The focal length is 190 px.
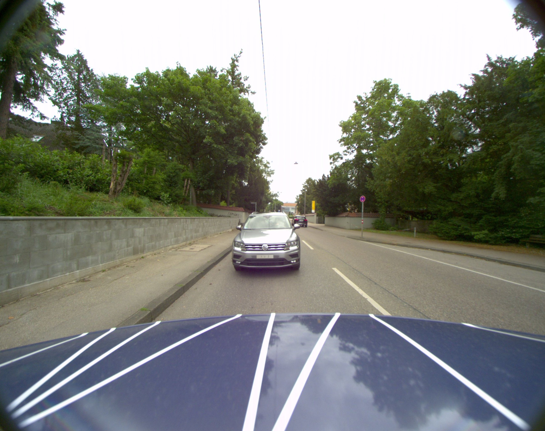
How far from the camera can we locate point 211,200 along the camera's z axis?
23894 mm

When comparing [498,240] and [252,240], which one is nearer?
[252,240]

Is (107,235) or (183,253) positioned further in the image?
(183,253)

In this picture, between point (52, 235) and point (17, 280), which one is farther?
point (52, 235)

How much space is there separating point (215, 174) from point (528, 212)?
2072 cm

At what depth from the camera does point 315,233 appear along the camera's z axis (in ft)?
58.9

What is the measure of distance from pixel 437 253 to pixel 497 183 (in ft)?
16.2

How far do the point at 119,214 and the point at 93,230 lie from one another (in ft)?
12.0

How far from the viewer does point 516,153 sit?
26.4 feet

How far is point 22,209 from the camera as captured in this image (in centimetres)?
434

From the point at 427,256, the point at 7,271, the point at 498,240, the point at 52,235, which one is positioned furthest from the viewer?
the point at 498,240

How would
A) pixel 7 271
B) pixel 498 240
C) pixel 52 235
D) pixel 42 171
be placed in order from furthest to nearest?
pixel 498 240
pixel 42 171
pixel 52 235
pixel 7 271

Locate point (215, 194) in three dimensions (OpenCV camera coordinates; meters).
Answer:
(-5.66, -2.27, 18.55)

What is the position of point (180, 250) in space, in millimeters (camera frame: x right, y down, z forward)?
(-3894, 1364, 8051)

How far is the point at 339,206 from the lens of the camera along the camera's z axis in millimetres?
24534

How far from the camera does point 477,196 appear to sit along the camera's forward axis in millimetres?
11804

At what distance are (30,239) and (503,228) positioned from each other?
1820 centimetres

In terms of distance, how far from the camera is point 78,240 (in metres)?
3.83

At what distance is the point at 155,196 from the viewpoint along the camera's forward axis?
34.0 feet

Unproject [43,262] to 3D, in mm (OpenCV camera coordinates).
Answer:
(-3907, 766, 3246)

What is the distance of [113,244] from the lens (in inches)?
184

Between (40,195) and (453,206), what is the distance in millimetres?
19410

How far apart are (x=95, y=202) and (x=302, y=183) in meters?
59.6
